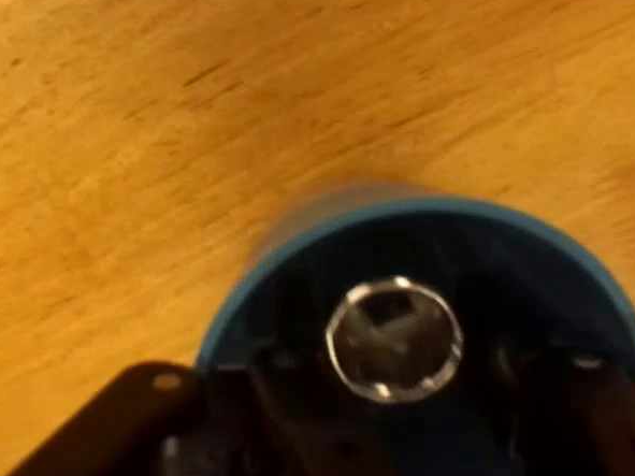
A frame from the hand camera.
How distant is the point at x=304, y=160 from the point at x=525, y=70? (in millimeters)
approximately 60 millimeters
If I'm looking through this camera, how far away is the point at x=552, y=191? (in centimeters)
approximately 21.2 centimeters
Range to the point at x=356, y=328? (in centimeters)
approximately 15.5 centimeters
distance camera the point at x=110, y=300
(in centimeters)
approximately 21.0 centimeters
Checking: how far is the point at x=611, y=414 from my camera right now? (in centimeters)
approximately 11.0 centimeters
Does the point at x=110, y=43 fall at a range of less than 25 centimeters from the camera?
yep
